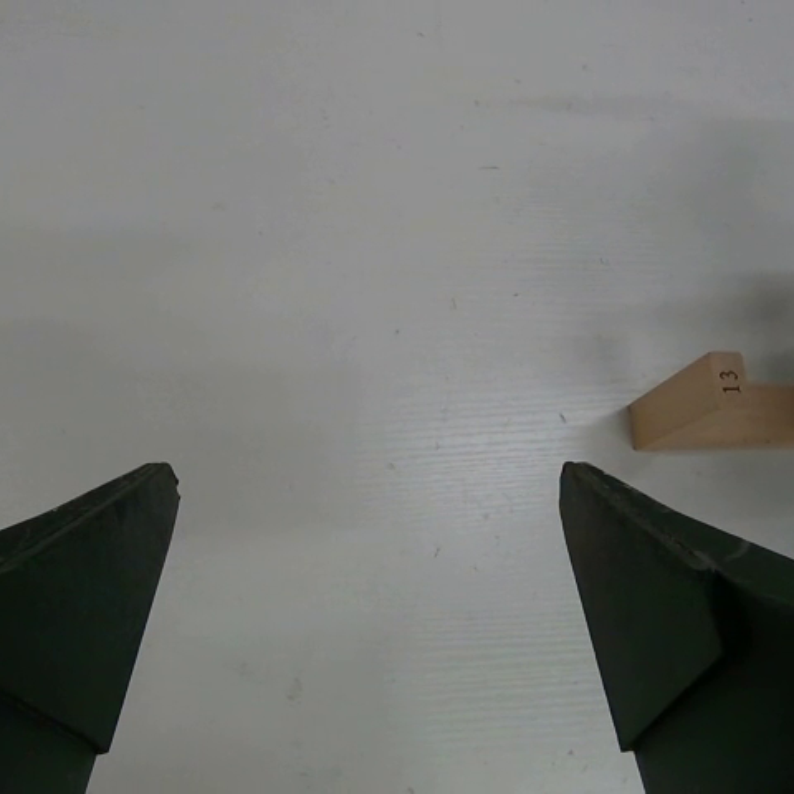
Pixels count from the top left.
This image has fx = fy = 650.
end effector tip to the light tan wooden block seen at [702, 409] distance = 0.179 m
